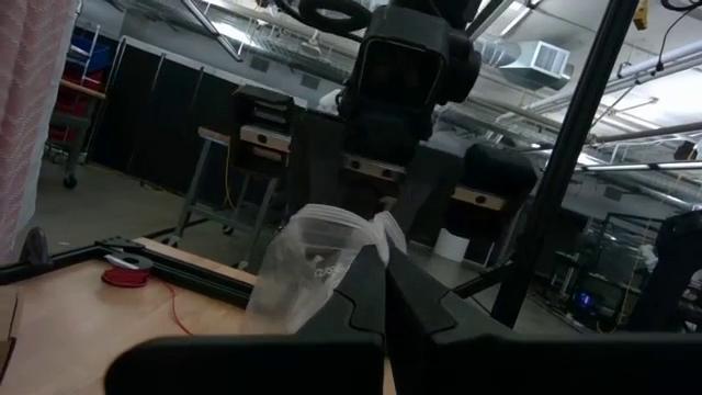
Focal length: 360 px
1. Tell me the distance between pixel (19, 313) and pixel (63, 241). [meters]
Approximately 2.53 meters
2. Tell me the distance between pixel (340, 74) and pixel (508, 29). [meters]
Approximately 2.22 meters
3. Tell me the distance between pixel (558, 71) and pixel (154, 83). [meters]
Approximately 4.66 meters
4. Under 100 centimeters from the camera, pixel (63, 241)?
No
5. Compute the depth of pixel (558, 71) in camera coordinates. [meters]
Approximately 3.35 meters
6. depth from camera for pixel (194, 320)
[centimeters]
Approximately 53 centimeters
